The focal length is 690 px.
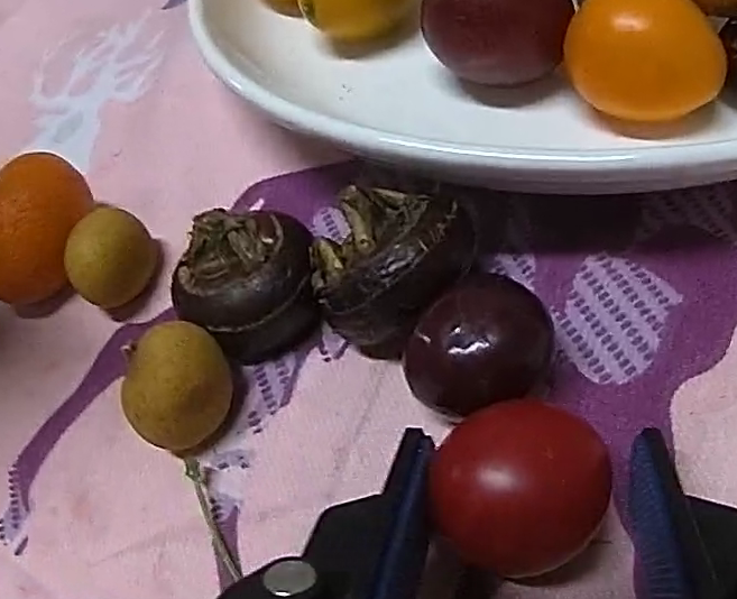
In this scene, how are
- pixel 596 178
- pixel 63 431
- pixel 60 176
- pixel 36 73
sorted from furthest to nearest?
1. pixel 36 73
2. pixel 60 176
3. pixel 63 431
4. pixel 596 178

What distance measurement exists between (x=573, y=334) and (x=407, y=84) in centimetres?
9.1

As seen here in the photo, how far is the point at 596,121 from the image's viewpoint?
0.542 feet

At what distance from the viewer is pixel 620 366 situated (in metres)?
0.133

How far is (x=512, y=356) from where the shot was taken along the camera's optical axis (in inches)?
4.77

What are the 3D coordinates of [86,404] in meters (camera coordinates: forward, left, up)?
(0.167, 0.074, -0.027)

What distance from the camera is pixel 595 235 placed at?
0.492ft

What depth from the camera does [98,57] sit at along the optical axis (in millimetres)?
270

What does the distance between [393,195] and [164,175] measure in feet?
0.322

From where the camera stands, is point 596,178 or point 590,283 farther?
point 590,283

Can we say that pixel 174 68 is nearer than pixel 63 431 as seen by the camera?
No

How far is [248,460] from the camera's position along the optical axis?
0.146 meters

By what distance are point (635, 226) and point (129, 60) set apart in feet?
0.687

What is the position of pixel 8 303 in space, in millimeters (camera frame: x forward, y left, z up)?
(197, 115, -2)

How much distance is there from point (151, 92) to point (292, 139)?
76 mm

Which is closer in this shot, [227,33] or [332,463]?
[332,463]

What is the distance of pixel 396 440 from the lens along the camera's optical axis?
0.457 ft

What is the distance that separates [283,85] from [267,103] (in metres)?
0.038

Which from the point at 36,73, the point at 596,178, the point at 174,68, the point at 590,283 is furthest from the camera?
the point at 36,73

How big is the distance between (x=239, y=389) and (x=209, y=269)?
0.028 metres

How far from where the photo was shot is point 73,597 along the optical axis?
0.136 m

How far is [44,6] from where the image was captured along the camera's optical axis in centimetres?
32.5

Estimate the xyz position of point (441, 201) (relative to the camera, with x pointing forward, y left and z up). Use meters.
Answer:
(0.140, -0.015, 0.020)
